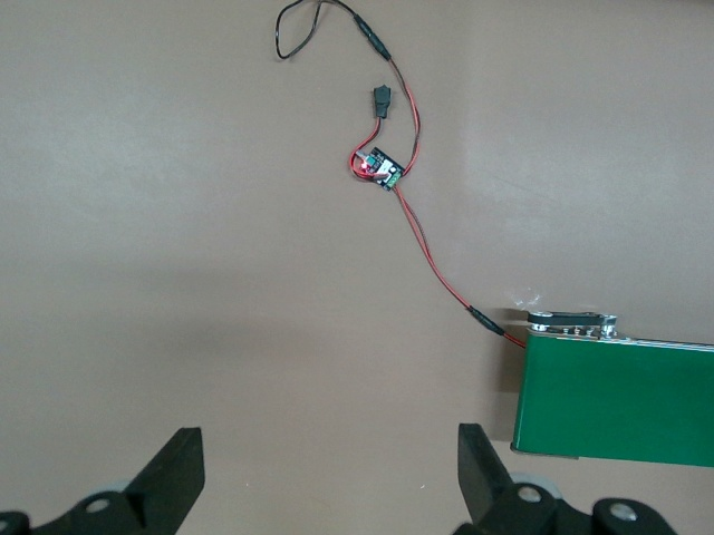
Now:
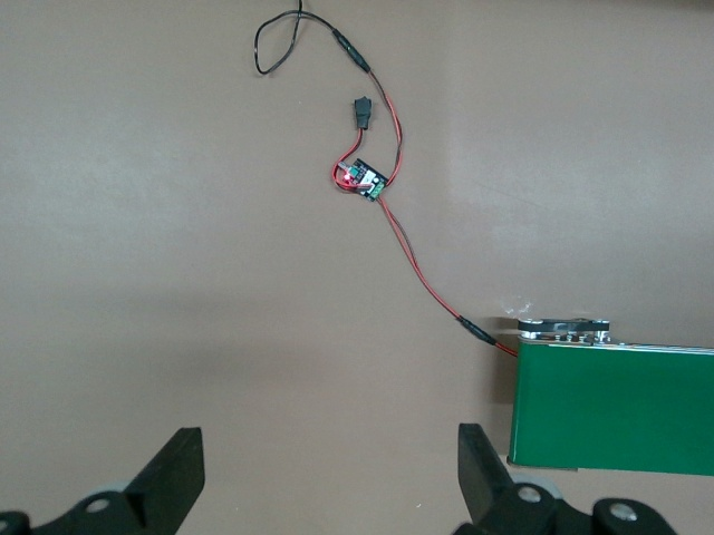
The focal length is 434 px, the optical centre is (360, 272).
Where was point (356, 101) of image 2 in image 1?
[375, 90]
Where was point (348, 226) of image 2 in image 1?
[363, 214]
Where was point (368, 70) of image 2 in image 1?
[389, 58]
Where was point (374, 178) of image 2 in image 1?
[391, 168]
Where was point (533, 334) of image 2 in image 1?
[542, 327]
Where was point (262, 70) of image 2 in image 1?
[282, 55]
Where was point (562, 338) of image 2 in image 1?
[570, 331]
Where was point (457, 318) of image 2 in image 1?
[468, 308]
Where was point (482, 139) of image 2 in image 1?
[499, 132]
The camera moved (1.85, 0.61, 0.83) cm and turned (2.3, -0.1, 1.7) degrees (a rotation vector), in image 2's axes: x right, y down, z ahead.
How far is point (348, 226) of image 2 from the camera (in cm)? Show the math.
Match in image 1: (363, 214)
Lens distortion: small
Without the rotation = (363, 214) rotated by (-2.3, 0.1, -1.7) degrees = (362, 232)
Shift in x = 362 - 348 = 14 px
Pixels from centre = 362 - 360 = 2 px
Depth = (focal length * move right - pixels from centre * move ahead) / shift = (434 * 1.85 - 2 * 0.83) / 14 = (802.9 - 1.66) / 14 = 801.24 / 14 = 57.2 cm
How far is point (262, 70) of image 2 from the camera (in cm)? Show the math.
Match in image 1: (282, 55)
Lens distortion: small
Without the rotation = (282, 55) rotated by (-2.3, 0.1, -1.7) degrees = (278, 79)
Shift in x = 278 - 262 = 16 px
Pixels from centre = 278 - 360 = -82 px
Depth = (focal length * move right - pixels from centre * move ahead) / shift = (434 * 1.85 - (-82) * 0.83) / 16 = (802.9 - (-68.06)) / 16 = 870.96 / 16 = 54.4 cm
